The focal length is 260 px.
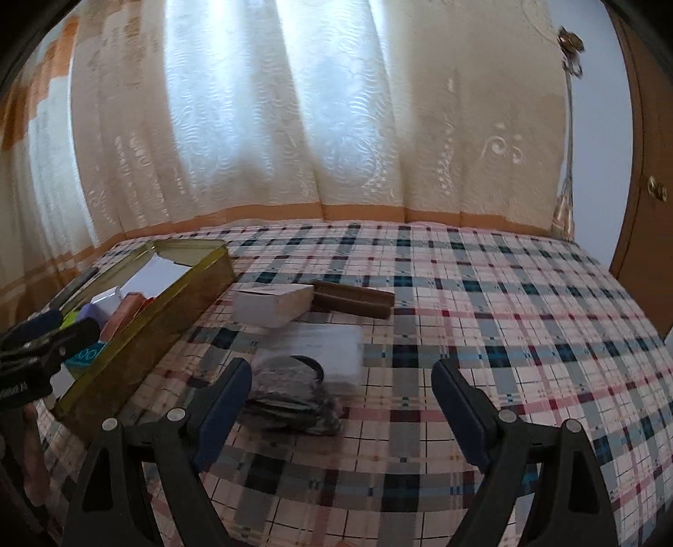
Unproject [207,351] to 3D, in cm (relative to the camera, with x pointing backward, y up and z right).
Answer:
(-21.1, -7.0, -11.9)

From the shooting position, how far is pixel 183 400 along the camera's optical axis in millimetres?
165

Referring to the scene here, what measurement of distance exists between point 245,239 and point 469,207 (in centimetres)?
39.9

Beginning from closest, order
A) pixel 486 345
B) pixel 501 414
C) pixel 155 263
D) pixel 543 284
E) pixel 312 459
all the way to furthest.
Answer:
pixel 501 414, pixel 312 459, pixel 486 345, pixel 543 284, pixel 155 263

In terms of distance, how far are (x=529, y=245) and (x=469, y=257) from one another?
0.145 metres

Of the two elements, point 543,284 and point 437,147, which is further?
point 437,147

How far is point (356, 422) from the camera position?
0.496ft

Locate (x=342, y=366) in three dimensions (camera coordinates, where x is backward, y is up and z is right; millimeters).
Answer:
(-176, -66, 4)

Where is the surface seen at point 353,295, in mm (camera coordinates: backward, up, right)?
(-253, -21, 16)

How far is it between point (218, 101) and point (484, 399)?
1.882 ft

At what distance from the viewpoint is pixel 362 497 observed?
0.345ft

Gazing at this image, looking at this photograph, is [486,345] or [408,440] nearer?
[408,440]

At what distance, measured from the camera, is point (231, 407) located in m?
0.080

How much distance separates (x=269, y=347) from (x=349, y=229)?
279 millimetres

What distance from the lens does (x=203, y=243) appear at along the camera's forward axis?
12.88 inches

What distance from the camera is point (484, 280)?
11.03 inches

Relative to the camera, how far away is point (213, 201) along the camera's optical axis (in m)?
0.491

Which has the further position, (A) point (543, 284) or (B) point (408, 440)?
(A) point (543, 284)

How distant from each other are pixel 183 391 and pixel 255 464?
0.303 feet

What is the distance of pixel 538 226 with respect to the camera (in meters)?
0.386

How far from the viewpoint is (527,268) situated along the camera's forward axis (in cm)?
29.7

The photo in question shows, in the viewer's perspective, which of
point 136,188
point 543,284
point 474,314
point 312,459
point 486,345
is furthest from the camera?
point 136,188

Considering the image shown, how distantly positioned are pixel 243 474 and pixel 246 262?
28.9 cm
